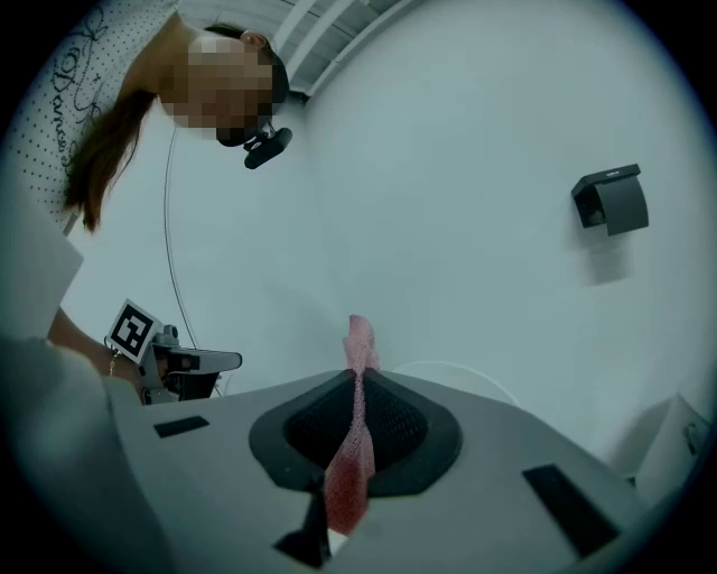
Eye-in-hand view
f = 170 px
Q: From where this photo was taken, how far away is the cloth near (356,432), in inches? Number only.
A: 4
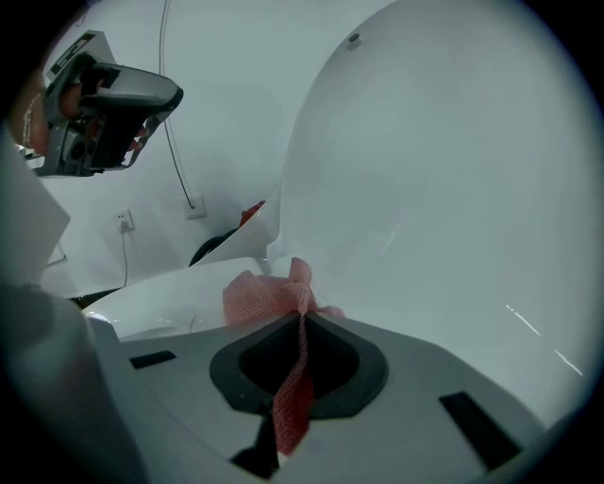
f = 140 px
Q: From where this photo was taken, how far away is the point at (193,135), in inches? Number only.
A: 16
